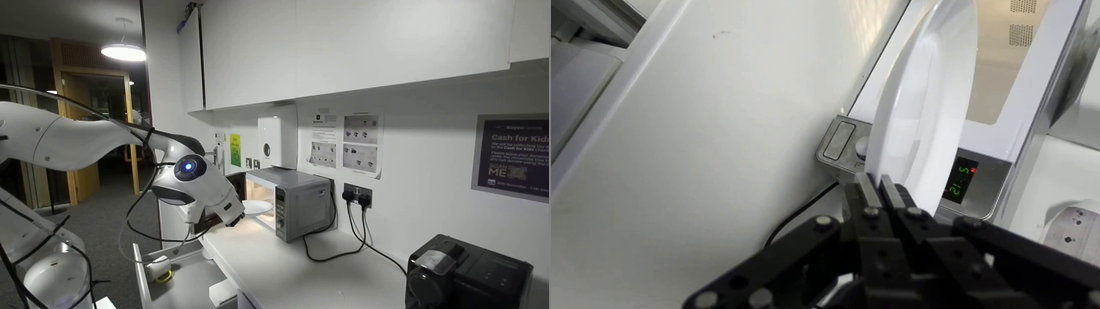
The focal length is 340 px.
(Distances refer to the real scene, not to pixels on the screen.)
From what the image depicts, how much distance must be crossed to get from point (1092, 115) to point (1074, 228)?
19.2cm

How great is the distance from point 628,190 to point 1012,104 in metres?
0.451

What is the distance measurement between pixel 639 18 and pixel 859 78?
0.328 meters

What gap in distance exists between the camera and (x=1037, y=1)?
1.970 ft

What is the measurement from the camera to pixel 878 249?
9.8 cm

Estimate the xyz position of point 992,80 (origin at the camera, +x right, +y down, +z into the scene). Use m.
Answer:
(0.361, -0.159, 0.753)

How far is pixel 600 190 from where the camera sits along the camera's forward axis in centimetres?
28.0

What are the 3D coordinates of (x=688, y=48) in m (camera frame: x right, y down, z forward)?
(-0.127, -0.099, 0.307)

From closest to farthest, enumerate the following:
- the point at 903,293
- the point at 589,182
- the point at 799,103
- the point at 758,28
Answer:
the point at 903,293 → the point at 589,182 → the point at 758,28 → the point at 799,103

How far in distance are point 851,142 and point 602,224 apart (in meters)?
0.316

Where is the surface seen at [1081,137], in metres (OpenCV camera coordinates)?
(0.460, -0.030, 0.639)

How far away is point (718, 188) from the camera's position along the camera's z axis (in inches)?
15.22

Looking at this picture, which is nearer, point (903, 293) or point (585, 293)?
point (903, 293)

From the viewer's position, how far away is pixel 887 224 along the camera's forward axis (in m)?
0.120

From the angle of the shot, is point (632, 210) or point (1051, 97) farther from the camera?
point (1051, 97)

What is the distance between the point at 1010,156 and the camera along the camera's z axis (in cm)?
40.7

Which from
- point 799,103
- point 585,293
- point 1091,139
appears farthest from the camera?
point 1091,139

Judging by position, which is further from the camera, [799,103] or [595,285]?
[799,103]

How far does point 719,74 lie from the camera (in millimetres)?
342

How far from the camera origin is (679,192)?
13.60 inches

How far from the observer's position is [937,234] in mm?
117

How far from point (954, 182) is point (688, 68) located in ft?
1.050

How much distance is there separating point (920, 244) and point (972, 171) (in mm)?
328
